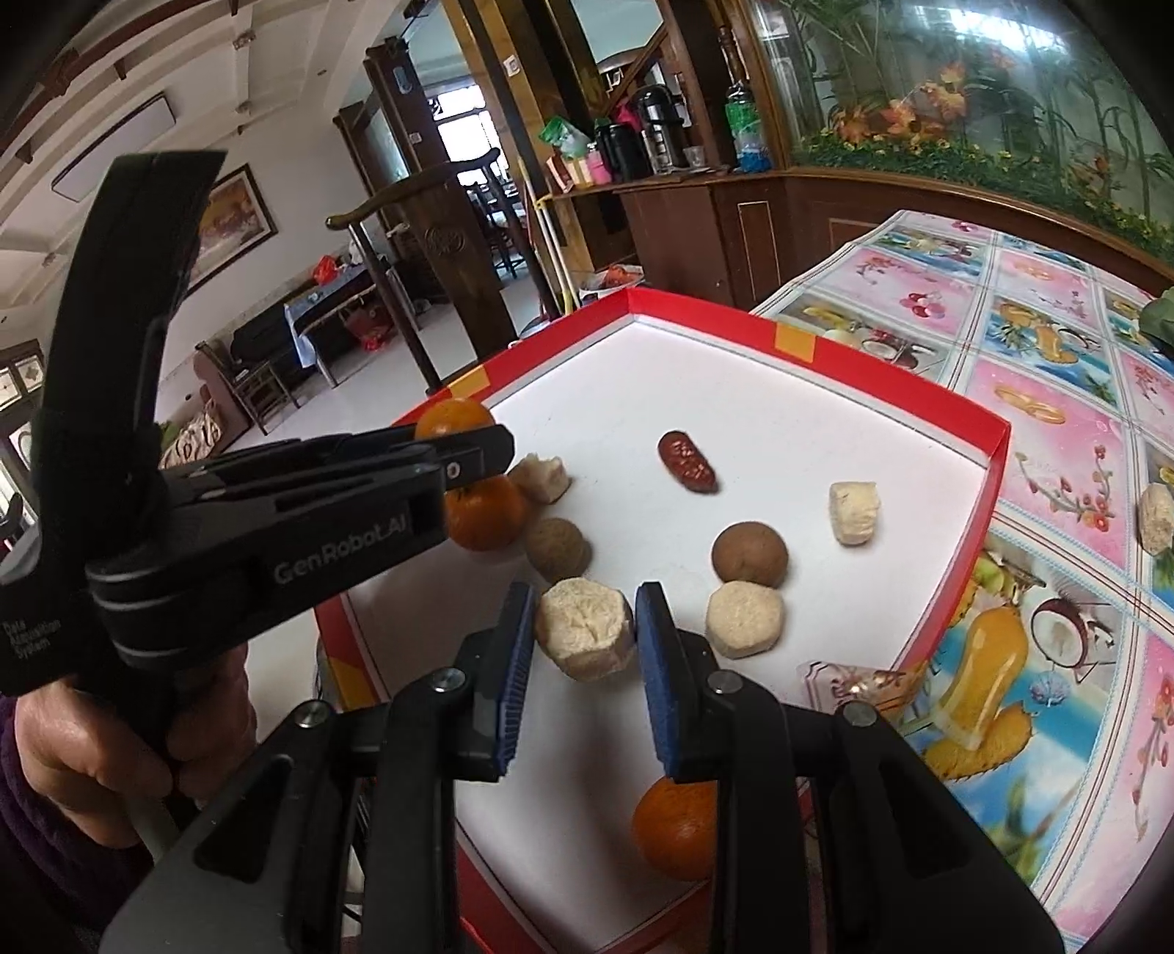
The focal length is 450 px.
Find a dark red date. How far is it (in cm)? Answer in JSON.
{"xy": [679, 452], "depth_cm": 18.1}
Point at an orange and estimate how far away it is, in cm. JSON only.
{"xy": [674, 820], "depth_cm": 8.1}
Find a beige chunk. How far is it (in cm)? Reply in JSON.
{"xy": [585, 621], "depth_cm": 11.1}
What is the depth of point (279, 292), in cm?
346.1
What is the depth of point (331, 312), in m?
2.874
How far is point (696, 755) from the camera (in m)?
0.063
